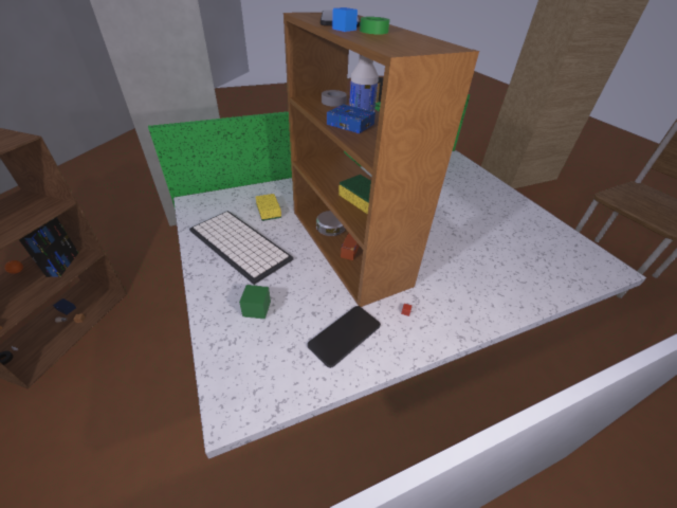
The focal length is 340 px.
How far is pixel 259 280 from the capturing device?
852 mm

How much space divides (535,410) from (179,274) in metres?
1.91

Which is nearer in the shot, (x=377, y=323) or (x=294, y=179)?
(x=377, y=323)

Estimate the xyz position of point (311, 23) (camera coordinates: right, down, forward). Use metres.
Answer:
(-0.051, -0.433, 0.646)

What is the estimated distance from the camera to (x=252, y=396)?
0.64 m

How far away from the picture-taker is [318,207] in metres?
1.09

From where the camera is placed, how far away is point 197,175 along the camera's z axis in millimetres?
1130

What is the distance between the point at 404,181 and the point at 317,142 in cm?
42.2

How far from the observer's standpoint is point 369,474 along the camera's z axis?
1.26 m

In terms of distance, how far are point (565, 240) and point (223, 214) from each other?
1.03 m

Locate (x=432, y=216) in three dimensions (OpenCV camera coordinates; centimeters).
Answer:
(19.6, -7.9, 71.7)

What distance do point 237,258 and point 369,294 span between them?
358 mm

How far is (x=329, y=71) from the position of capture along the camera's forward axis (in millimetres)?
848

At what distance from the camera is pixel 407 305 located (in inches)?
31.18

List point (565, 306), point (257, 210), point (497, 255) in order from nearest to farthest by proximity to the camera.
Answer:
point (565, 306) → point (497, 255) → point (257, 210)

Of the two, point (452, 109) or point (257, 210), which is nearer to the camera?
point (452, 109)

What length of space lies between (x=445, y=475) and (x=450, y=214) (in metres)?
0.81

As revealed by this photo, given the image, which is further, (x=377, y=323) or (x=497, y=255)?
(x=497, y=255)

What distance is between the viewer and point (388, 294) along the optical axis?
82.9 centimetres

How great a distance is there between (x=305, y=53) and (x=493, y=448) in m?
0.85

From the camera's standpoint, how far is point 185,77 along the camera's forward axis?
5.924ft

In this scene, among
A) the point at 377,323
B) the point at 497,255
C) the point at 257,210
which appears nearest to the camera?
the point at 377,323

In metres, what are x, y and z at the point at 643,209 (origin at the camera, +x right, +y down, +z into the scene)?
(1.642, -0.242, 1.845)
